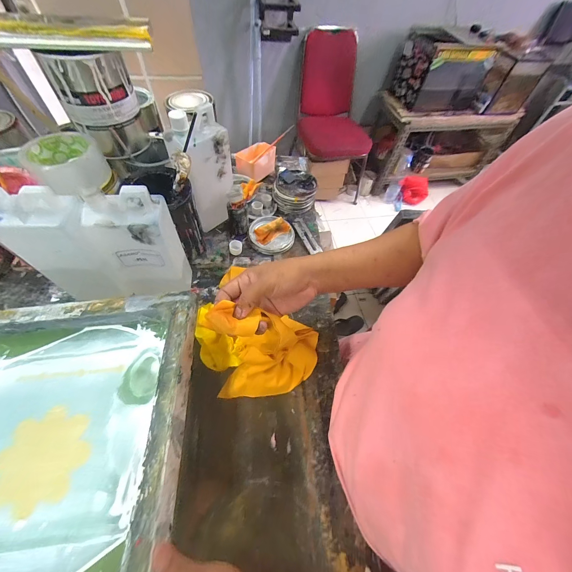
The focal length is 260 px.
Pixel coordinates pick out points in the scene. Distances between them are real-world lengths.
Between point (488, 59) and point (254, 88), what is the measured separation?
1.467m

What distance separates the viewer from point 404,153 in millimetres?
1944

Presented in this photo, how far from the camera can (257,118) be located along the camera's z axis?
1.782 metres

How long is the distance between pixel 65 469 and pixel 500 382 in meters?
0.449

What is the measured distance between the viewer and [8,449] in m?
0.316

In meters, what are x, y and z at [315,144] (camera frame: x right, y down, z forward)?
(0.167, -0.815, 1.481)

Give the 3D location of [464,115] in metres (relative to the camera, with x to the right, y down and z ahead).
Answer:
(1.232, -1.180, 1.781)

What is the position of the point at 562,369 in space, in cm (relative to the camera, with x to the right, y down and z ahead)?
(16.0, 4.8, 14.9)

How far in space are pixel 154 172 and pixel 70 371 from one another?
332 mm

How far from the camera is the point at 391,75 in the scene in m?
1.703

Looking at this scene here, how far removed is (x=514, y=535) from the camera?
150 millimetres

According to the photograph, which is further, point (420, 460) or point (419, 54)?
point (419, 54)

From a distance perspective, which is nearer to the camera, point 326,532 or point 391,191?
point 326,532

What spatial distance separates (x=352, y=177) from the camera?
2.025m

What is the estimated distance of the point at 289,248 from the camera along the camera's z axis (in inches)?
22.56

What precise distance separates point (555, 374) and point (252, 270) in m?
0.289

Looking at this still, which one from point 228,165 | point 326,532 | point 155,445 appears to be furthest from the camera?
point 228,165

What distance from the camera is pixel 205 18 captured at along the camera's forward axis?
1109 mm

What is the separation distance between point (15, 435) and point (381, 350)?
1.502 feet

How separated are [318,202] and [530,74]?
164.8 cm

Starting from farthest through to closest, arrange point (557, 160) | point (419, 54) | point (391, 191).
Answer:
point (391, 191), point (419, 54), point (557, 160)

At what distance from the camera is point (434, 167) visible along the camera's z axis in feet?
6.954

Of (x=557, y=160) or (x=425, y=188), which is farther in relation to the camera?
(x=425, y=188)
